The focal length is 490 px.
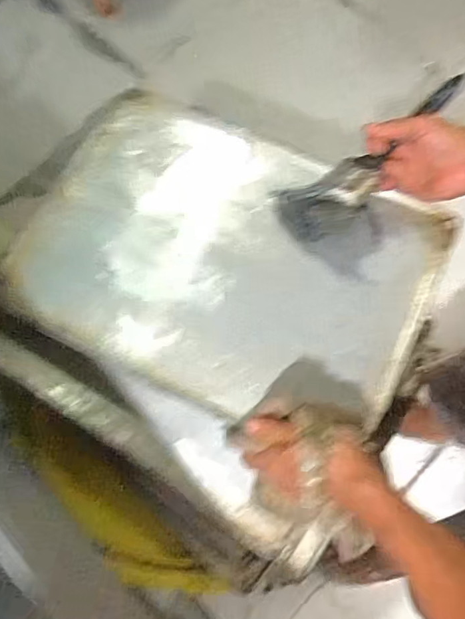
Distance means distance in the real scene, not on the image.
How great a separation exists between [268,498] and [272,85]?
1.174m

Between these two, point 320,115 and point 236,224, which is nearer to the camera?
point 236,224

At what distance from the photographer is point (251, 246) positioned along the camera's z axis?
1.907ft

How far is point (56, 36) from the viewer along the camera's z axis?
1.283 m

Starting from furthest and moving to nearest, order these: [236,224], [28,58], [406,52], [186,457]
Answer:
[406,52] → [28,58] → [236,224] → [186,457]

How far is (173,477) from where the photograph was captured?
0.530m

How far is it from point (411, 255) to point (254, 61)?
3.172 feet

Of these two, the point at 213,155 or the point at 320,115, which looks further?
the point at 320,115

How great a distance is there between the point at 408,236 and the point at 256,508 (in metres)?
0.346

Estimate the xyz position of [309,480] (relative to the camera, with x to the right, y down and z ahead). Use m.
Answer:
(0.062, 0.139, 0.403)

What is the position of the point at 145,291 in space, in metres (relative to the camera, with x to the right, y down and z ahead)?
(-0.099, -0.021, 0.561)

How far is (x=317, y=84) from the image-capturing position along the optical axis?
1409mm

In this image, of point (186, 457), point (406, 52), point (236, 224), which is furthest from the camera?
point (406, 52)

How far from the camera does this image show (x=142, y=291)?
56.1 centimetres

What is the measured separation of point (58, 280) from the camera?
0.546 metres

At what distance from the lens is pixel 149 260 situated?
578 millimetres

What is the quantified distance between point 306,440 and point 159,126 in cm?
43.1

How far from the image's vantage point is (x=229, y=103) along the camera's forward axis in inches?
53.95

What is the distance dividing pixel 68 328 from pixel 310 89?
1.157 meters

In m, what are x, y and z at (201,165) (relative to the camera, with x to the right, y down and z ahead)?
(-0.039, -0.179, 0.612)

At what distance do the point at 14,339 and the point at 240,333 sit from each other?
0.266 metres

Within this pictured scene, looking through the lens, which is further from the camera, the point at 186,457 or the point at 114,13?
the point at 114,13

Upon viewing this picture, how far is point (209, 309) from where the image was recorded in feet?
1.826
